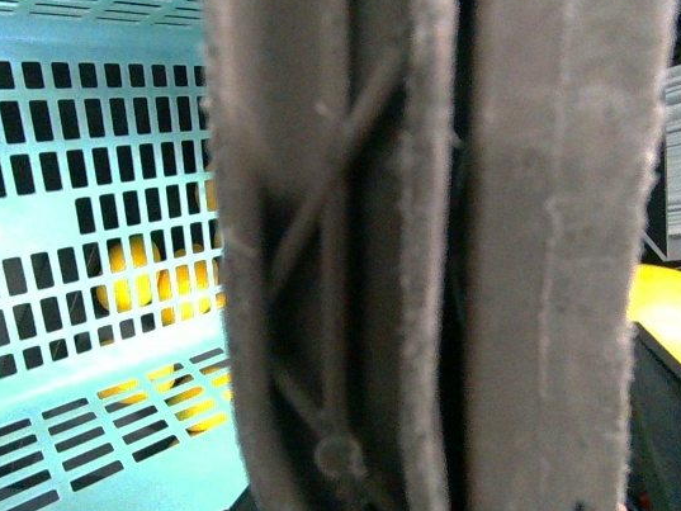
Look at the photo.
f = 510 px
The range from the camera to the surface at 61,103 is 25.0 cm.
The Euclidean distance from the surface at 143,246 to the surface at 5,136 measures 8.9 cm.
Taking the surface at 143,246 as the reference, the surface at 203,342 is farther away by 5.1 cm.
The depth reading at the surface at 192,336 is 34.7 cm.
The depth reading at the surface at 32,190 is 25.7 cm.
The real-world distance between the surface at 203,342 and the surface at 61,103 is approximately 17.4 cm.
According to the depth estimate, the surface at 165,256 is 31.3 cm from the camera.
